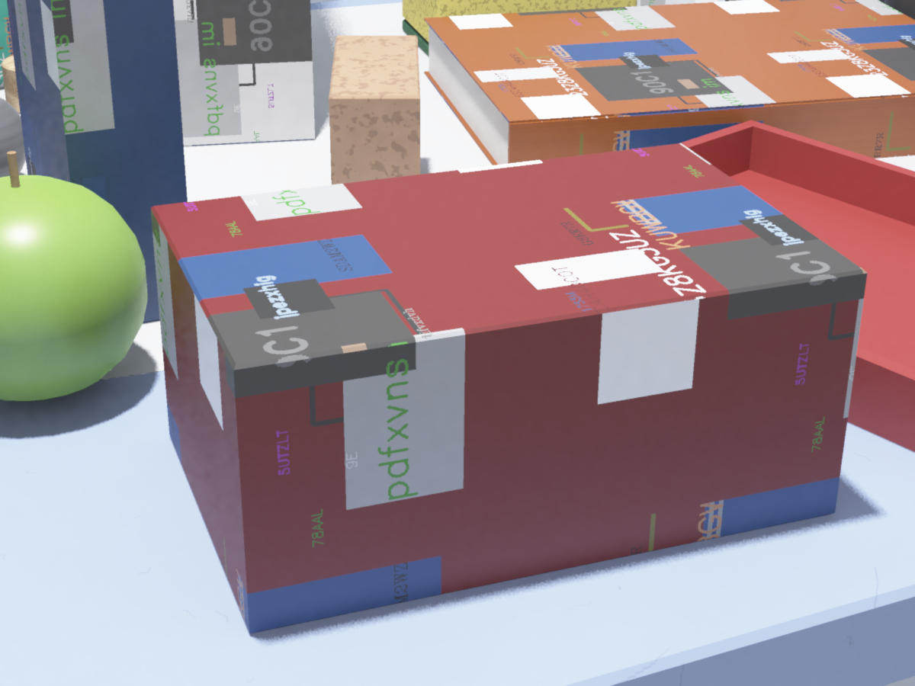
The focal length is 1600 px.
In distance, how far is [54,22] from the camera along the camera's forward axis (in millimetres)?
468

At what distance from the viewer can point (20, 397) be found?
45.7 centimetres

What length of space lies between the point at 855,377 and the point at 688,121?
0.680ft

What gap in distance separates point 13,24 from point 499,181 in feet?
0.66

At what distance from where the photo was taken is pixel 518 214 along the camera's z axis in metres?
0.42

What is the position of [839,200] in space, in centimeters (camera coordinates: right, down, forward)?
(14.8, -5.5, 61.5)

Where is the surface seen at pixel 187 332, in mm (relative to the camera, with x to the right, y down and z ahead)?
(-67, -3, 394)

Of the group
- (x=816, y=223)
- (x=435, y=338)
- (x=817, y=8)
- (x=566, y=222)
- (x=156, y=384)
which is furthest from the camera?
(x=817, y=8)

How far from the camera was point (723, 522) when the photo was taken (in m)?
0.41

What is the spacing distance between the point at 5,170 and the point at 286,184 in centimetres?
10.7

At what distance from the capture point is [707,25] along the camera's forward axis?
2.461 ft

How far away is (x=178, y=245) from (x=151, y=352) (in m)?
0.11

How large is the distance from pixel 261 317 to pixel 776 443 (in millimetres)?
135

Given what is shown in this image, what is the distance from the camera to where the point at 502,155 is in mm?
647

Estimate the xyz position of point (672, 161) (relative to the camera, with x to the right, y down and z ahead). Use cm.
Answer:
(6.2, -5.2, 45.7)

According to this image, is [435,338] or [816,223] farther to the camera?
[816,223]

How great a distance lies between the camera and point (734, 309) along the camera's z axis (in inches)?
14.97

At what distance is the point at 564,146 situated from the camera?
63.2 centimetres

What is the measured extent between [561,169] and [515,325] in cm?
10.1

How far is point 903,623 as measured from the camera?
39.5cm

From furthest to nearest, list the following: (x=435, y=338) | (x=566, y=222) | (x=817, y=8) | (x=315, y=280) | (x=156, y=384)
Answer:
(x=817, y=8), (x=156, y=384), (x=566, y=222), (x=315, y=280), (x=435, y=338)

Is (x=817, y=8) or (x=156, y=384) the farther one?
(x=817, y=8)

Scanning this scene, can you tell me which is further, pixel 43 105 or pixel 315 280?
pixel 43 105
